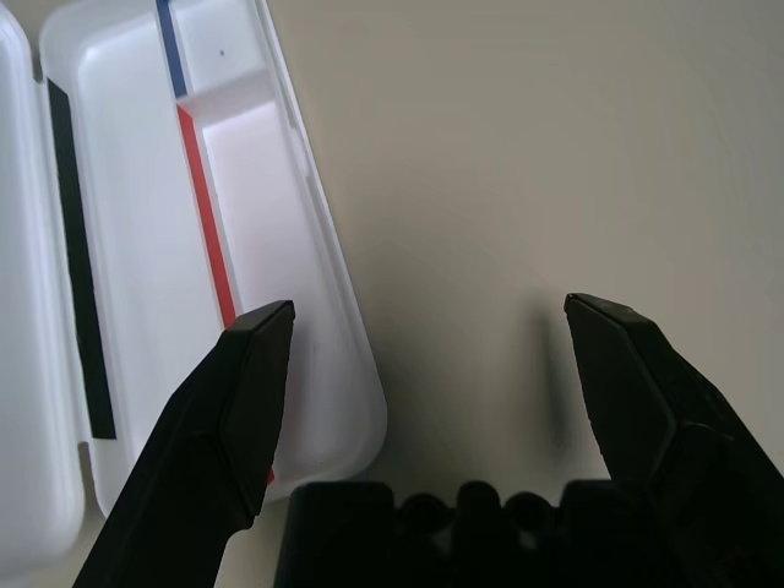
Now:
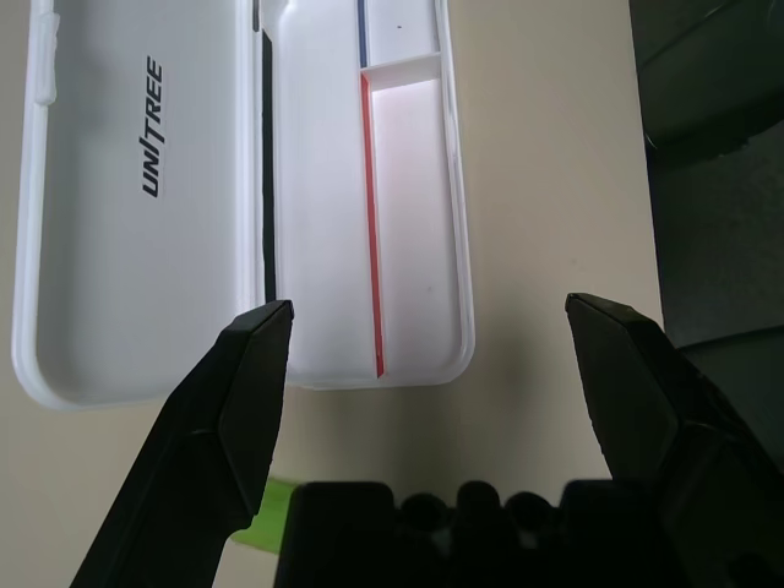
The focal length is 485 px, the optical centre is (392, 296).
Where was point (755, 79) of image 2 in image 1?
out of view
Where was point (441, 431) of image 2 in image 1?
out of view
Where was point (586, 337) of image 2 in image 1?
on the gripper
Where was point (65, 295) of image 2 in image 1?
out of view
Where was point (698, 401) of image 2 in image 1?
on the gripper
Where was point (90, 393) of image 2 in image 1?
out of view
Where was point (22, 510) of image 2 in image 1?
out of view
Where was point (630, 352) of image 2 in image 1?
on the gripper
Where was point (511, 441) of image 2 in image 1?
out of view
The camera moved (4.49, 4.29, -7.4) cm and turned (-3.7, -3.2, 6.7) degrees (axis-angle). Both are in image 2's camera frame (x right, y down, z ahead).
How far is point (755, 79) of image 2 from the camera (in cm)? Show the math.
In image 1: out of view, so can't triangulate
Depth ≈ 32.0 cm
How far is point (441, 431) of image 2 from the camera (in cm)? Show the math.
In image 1: out of view, so can't triangulate
Depth ≈ 18.7 cm
